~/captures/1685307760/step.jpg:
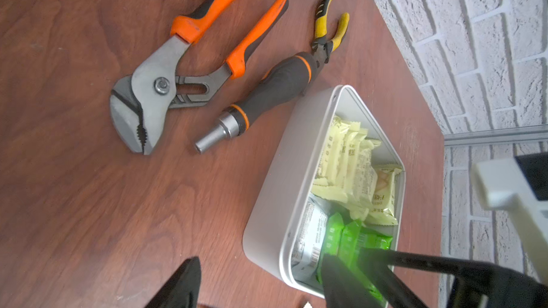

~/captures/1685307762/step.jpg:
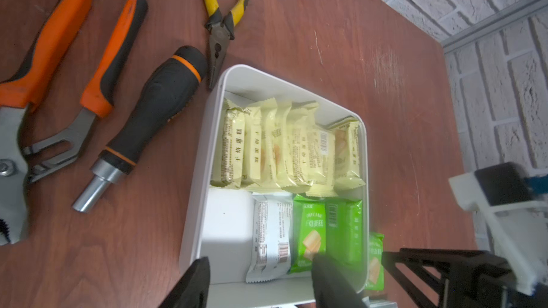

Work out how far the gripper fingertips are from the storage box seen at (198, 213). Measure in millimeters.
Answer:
About 72 millimetres.
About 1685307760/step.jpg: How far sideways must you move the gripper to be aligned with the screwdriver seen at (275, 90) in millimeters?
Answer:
Right 10 millimetres.
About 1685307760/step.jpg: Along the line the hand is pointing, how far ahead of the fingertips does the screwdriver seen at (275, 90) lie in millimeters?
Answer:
About 124 millimetres.
